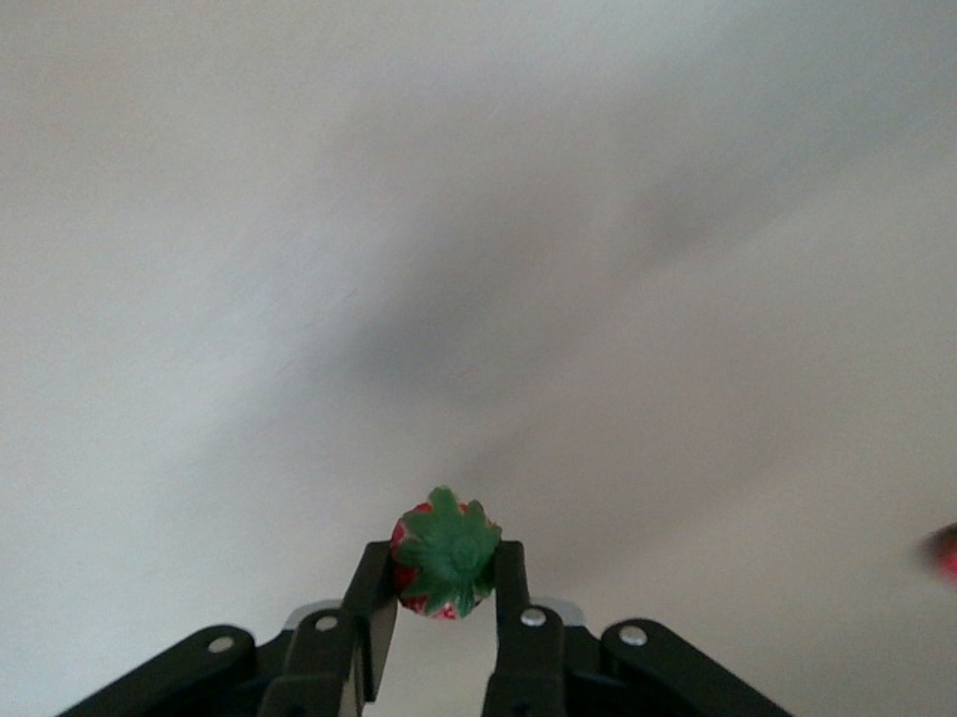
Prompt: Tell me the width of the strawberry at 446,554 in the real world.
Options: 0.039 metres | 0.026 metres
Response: 0.026 metres

